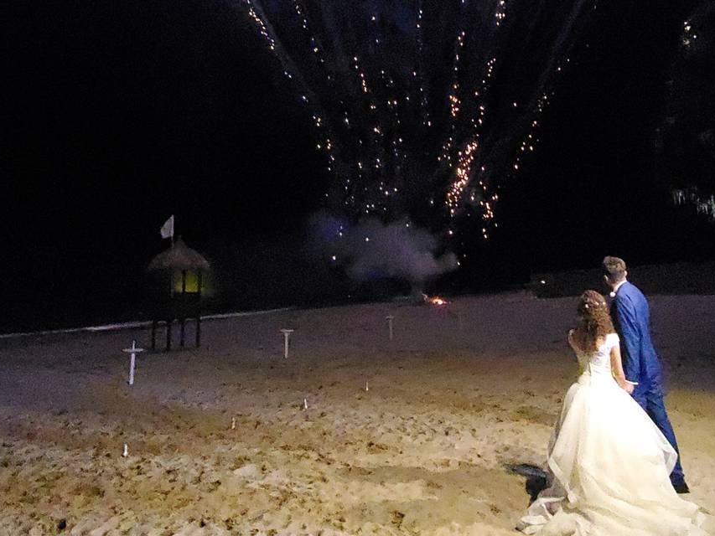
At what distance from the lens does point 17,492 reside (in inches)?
227

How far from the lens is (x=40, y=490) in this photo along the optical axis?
5.79m

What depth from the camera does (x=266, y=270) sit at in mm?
47739

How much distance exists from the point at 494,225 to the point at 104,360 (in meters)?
51.2

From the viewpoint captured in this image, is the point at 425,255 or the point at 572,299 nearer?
the point at 572,299

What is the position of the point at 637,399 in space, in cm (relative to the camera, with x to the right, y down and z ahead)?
(244, 115, 522)

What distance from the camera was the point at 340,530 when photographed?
4854mm

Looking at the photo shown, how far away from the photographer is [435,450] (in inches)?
279

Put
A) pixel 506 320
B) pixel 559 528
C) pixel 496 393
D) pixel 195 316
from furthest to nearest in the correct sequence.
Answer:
pixel 506 320 > pixel 195 316 > pixel 496 393 > pixel 559 528

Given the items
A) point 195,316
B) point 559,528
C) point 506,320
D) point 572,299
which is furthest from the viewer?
point 572,299

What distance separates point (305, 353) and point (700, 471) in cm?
1104

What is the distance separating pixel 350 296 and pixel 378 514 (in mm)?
40430

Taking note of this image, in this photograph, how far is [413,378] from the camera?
12.0 metres

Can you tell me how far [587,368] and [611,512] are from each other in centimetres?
113

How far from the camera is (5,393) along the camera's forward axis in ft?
35.5

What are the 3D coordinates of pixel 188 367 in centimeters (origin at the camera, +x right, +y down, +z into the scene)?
(-395, 232, 1382)

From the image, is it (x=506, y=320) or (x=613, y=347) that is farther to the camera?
(x=506, y=320)

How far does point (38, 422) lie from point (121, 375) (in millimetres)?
4092

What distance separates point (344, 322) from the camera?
23.8 metres

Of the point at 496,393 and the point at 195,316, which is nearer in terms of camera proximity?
the point at 496,393

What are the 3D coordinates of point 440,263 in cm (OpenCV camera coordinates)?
(852, -46, 6135)

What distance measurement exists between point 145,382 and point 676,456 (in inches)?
388

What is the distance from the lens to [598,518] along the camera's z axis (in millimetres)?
4504
